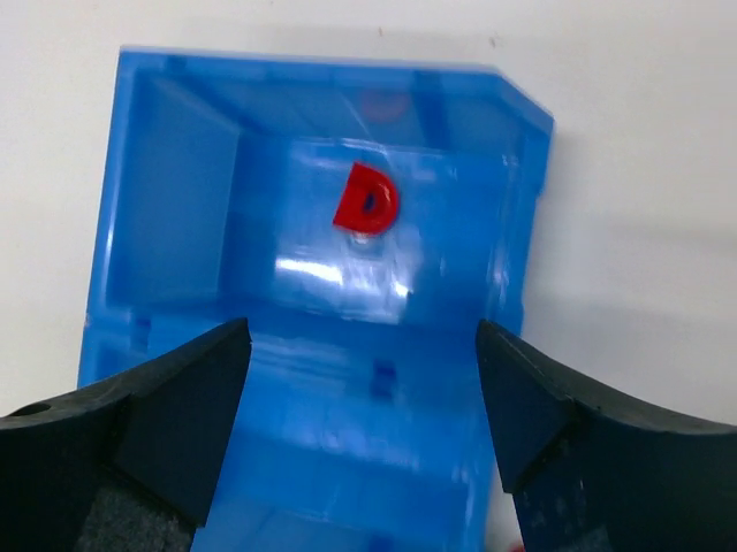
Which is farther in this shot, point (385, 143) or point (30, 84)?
point (30, 84)

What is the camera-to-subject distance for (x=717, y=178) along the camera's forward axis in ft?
0.931

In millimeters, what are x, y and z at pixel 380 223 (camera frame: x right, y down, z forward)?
(1, -33, 309)

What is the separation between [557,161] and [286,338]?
212 millimetres

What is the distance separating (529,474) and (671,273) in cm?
25.3

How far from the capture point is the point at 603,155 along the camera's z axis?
0.297 meters

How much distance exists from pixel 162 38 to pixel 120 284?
22.5 centimetres

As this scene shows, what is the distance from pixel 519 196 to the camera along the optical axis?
256mm

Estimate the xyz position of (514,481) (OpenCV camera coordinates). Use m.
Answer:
(0.032, 0.050, 0.107)

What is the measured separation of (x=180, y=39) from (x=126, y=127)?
15.8 centimetres

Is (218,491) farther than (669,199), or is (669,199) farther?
(218,491)

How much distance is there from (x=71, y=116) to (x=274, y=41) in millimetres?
189

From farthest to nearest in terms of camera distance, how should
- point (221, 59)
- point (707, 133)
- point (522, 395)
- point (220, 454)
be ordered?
1. point (707, 133)
2. point (221, 59)
3. point (220, 454)
4. point (522, 395)

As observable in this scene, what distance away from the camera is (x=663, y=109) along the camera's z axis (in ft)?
0.950

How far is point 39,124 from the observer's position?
38.3 centimetres

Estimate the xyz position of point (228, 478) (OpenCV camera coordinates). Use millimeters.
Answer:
(-117, 160, 348)

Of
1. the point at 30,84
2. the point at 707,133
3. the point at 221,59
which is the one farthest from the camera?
the point at 30,84

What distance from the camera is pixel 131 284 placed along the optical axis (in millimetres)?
261

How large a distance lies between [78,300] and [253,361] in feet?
0.794

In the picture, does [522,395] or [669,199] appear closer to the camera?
[522,395]

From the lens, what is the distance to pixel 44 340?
38.3 centimetres

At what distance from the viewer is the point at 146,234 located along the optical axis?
0.268m

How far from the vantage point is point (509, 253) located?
258 mm
